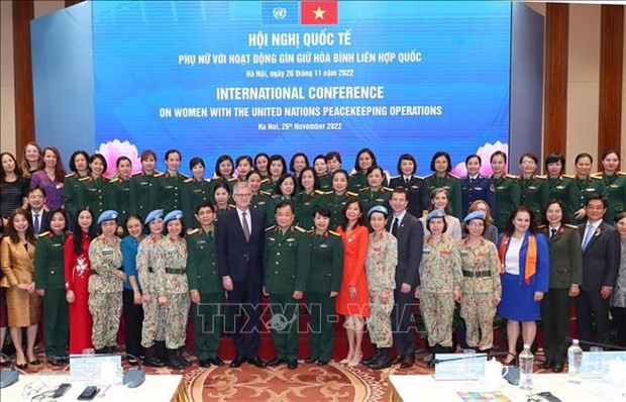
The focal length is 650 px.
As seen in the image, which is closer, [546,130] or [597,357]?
[597,357]

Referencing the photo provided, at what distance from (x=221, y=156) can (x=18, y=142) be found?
3.54 meters

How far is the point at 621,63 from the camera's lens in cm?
867

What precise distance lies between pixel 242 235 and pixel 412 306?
5.24 ft

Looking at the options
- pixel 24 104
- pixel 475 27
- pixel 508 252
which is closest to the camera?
pixel 508 252

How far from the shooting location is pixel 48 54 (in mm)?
7684

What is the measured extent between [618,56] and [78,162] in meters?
6.94

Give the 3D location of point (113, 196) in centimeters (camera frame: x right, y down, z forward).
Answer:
(-188, -4, 615)

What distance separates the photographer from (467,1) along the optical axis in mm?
7426

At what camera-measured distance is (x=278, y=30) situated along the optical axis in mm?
7453

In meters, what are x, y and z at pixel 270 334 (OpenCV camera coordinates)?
(-0.37, 1.14, 5.57)

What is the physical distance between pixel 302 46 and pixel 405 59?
1.19 meters

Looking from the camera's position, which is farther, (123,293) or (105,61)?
(105,61)

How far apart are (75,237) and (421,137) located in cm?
403

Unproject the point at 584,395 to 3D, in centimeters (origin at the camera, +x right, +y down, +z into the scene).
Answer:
(124, 89, 298)

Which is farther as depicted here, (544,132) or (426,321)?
(544,132)

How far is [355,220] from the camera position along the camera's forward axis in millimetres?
5211

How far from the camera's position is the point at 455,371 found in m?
3.21

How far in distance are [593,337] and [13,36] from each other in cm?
796

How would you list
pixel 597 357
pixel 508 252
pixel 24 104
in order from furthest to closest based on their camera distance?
pixel 24 104
pixel 508 252
pixel 597 357

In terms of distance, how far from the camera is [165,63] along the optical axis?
7496mm

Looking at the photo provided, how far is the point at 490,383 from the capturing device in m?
3.08

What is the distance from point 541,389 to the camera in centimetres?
306
